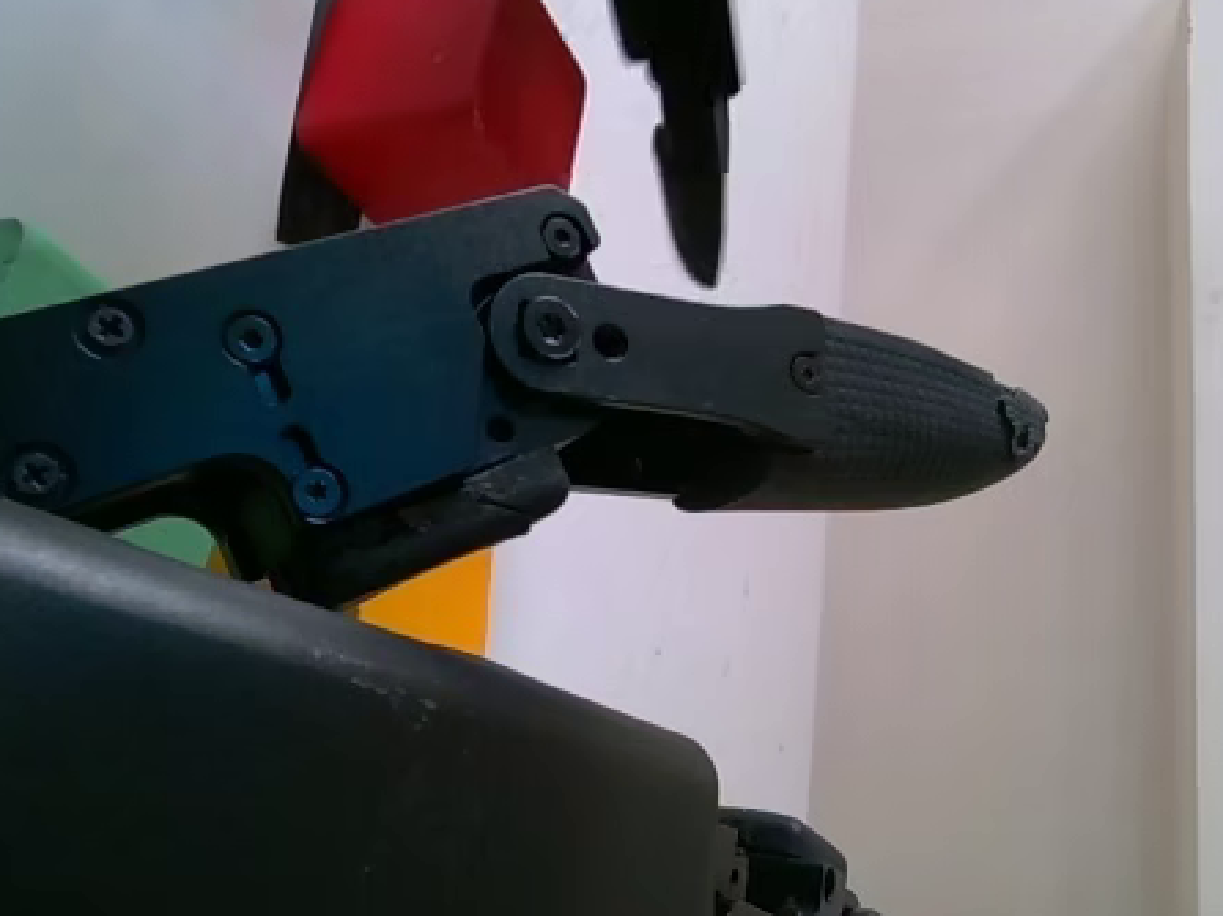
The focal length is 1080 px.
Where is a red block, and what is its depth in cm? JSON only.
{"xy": [445, 89], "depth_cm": 22.5}
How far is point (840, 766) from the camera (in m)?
0.771
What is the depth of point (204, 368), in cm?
7.7
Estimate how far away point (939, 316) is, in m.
0.822
